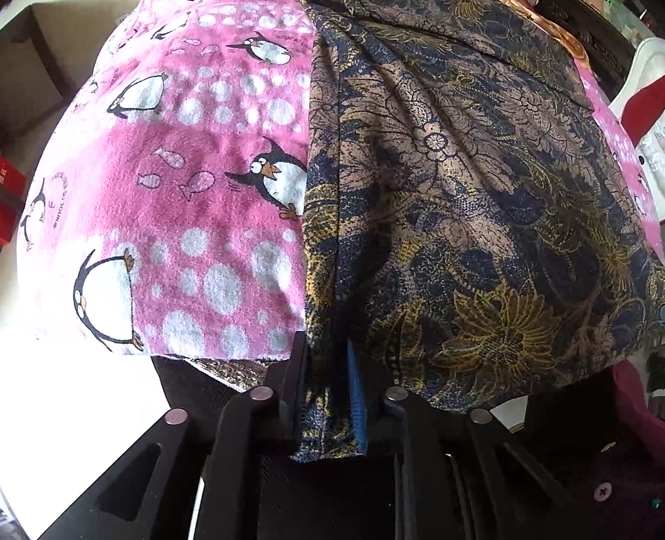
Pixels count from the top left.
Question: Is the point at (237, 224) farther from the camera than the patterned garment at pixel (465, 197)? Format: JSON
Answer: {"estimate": false}

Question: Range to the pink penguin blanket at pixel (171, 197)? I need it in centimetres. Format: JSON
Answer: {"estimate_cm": 11.9}

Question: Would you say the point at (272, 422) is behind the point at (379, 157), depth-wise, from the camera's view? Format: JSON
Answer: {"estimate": false}

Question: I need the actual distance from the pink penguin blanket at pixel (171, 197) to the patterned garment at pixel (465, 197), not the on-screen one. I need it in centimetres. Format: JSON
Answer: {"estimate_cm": 16.3}

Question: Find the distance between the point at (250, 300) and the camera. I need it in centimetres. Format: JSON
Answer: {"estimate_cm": 11.6}

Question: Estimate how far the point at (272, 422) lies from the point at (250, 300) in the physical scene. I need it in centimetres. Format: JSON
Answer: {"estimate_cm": 5.7}

